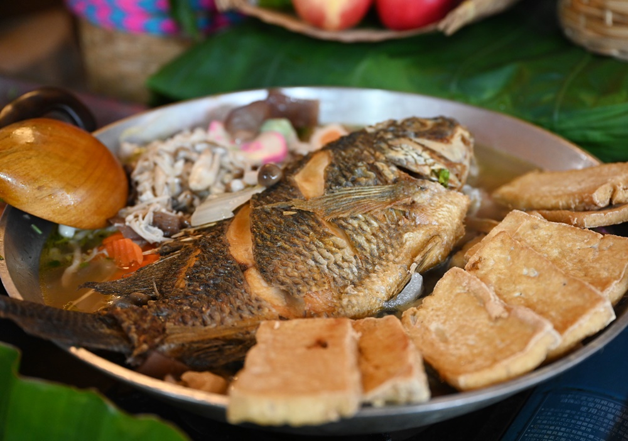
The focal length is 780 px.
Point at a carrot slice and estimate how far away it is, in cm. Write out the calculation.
Position in the image: (124, 252)
Edge pixels: (103, 242), (142, 261)
Size in pixels = sqrt((142 - 103)^2 + (261 - 242)^2) = 43 px
Real size: about 2.6 cm
Depth = focal length * real size / size in pixels = 780 * 2.6 / 43 = 47.2 cm
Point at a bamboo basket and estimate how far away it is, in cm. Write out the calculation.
Position in the image: (124, 59)
Edge pixels: (83, 59), (185, 49)
Size in pixels = sqrt((185 - 83)^2 + (59 - 49)^2) = 102 px
Real size: about 10.4 cm
Depth = focal length * real size / size in pixels = 780 * 10.4 / 102 = 79.5 cm
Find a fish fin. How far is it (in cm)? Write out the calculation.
Position in the image: (357, 200)
Edge pixels: (292, 207), (416, 190)
Size in pixels = sqrt((416 - 292)^2 + (207 - 190)^2) = 125 px
Real size: about 6.9 cm
Depth = focal length * real size / size in pixels = 780 * 6.9 / 125 = 43.1 cm
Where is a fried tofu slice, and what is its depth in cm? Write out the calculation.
Position in the image: (476, 333)
Edge pixels: (405, 311), (546, 354)
Size in pixels = sqrt((546 - 405)^2 + (354 - 311)^2) = 147 px
Real size: about 6.8 cm
Depth = focal length * real size / size in pixels = 780 * 6.8 / 147 = 36.1 cm
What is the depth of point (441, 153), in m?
0.477
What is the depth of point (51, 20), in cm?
100.5
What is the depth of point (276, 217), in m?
0.429
